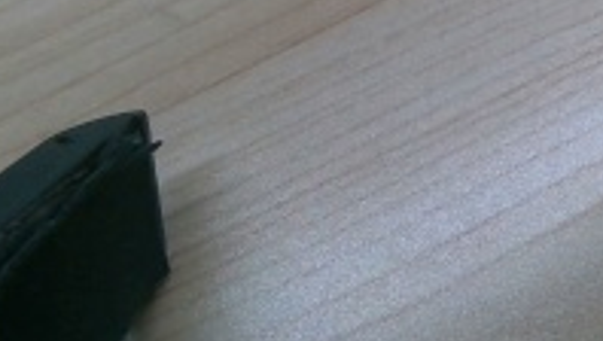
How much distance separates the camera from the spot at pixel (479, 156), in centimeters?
Close to 10.0 cm.
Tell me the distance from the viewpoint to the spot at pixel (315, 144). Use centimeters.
Around 10.5 cm.
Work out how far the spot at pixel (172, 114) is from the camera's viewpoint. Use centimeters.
11.1 cm.
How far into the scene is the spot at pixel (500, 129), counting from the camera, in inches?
I'd estimate 4.0 in.
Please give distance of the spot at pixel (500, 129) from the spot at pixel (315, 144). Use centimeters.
Close to 2.9 cm.
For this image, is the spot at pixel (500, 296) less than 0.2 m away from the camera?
Yep
